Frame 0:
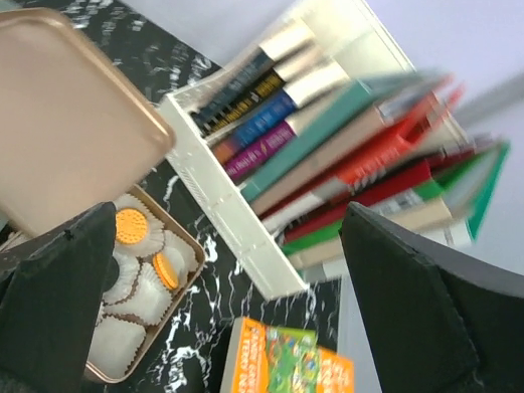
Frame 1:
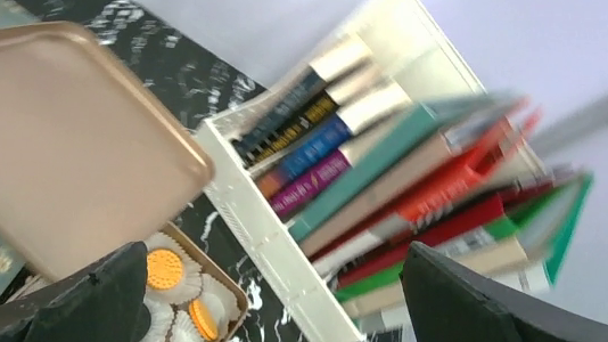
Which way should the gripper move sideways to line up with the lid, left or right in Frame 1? left
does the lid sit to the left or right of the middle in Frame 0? left
